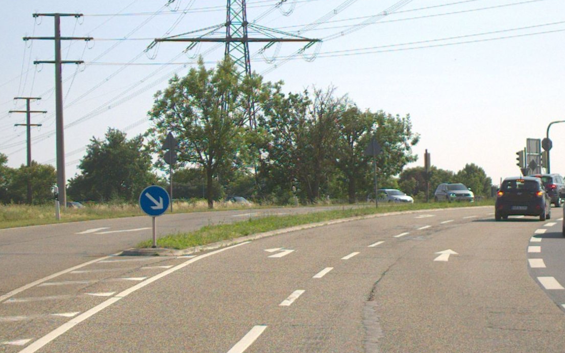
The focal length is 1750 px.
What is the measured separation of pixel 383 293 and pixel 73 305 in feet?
15.8

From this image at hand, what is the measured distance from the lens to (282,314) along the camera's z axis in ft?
63.7

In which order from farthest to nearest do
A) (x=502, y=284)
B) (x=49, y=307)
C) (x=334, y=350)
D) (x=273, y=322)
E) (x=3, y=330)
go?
(x=502, y=284), (x=49, y=307), (x=273, y=322), (x=3, y=330), (x=334, y=350)

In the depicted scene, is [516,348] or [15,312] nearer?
[516,348]

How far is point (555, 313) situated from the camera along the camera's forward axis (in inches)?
800

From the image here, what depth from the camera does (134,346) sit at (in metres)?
15.6

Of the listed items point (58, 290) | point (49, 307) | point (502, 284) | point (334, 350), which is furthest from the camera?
point (502, 284)

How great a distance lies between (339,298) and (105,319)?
13.6 ft

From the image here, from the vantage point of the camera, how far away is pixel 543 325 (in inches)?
736

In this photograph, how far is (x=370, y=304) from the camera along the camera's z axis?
21305 mm

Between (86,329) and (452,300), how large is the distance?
253 inches

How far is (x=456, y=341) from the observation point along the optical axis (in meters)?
16.6

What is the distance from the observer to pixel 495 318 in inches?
767

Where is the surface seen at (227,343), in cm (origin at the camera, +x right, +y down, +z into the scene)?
(-51, 152, 1600)

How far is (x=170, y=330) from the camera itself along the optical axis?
17.2 metres

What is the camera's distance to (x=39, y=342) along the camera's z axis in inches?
625

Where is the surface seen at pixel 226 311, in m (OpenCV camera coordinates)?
(-0.63, 1.52, 19.78)

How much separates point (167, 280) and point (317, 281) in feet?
7.16

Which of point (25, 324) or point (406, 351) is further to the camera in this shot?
point (25, 324)

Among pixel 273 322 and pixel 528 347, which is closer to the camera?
pixel 528 347

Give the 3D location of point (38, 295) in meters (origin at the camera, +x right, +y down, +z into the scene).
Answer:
(-3.08, 1.49, 21.96)

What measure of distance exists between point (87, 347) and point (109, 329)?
5.91 feet

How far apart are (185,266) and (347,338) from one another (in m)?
12.5
